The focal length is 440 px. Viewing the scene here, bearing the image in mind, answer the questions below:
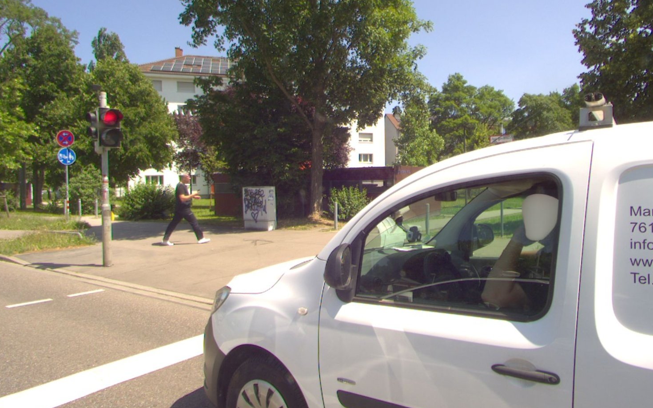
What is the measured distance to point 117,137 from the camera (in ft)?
29.4

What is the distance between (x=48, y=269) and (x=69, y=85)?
104ft

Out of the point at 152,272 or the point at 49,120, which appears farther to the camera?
the point at 49,120

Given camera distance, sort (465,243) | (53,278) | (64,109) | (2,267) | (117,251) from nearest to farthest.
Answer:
(465,243) → (53,278) → (2,267) → (117,251) → (64,109)

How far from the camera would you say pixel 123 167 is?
31.9 m

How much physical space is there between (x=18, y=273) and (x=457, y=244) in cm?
878

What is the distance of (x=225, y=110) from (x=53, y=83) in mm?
25570

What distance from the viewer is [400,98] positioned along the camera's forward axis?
18950 millimetres

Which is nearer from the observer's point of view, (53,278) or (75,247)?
(53,278)

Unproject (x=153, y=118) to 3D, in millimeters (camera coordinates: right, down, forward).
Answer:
(-11875, -5718, 31382)

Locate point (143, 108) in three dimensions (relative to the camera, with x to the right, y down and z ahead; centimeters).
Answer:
(-1203, -610, 3003)

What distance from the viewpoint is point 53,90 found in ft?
114

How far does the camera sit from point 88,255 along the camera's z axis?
10430mm

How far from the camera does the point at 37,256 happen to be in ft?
34.4

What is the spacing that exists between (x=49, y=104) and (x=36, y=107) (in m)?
1.29

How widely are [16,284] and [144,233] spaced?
6531 millimetres

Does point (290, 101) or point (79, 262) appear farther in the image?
point (290, 101)

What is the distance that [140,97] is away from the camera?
100 feet

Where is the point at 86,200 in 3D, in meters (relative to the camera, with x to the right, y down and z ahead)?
(-13.95, -0.25, 27.04)

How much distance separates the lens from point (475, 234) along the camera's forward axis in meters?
3.28

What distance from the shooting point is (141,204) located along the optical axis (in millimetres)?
20362

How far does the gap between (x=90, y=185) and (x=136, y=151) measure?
367 centimetres

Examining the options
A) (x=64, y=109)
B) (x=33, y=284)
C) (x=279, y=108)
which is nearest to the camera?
(x=33, y=284)
